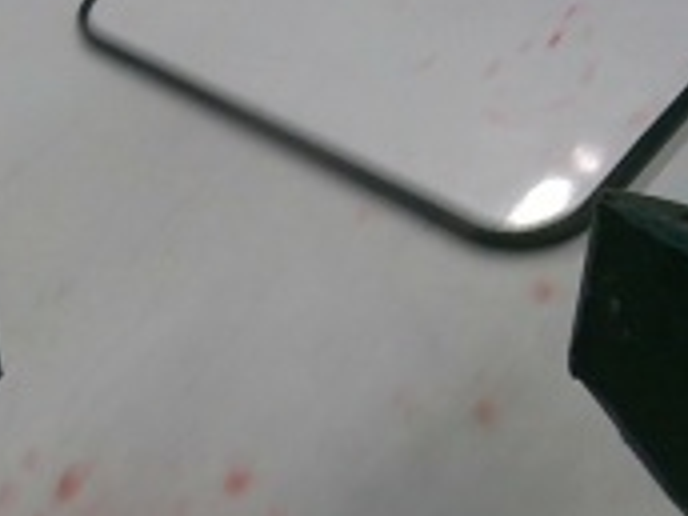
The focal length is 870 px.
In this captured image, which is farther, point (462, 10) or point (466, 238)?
point (462, 10)

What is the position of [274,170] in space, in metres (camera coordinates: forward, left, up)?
(0.202, 0.017, 0.020)

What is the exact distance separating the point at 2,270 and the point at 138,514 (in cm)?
7.3

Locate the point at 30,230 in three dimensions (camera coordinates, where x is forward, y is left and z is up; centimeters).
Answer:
(20.0, 7.5, 0.7)

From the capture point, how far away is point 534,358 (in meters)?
0.164

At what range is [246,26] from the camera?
0.233 metres

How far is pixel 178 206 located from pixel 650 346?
124 mm

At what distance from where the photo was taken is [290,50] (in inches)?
8.81

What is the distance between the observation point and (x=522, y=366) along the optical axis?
6.41 inches

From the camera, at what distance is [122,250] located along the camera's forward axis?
0.192 meters

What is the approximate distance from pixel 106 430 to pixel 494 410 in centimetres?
7.3

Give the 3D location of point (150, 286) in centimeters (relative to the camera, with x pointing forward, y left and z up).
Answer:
(18.5, 4.2, -0.6)

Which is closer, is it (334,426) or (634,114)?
(334,426)

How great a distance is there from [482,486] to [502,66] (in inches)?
4.06

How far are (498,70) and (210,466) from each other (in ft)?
0.373

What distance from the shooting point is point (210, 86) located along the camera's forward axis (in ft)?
0.721

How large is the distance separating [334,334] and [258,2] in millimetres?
110

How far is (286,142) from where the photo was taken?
0.205 m

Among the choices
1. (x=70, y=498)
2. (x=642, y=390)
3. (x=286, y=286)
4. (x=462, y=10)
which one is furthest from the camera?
(x=462, y=10)

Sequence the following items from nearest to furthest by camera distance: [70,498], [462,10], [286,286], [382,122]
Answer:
[70,498] < [286,286] < [382,122] < [462,10]

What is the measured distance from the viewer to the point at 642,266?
0.100 meters

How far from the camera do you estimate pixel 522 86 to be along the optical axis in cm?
20.5

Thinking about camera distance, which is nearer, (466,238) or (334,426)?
(334,426)
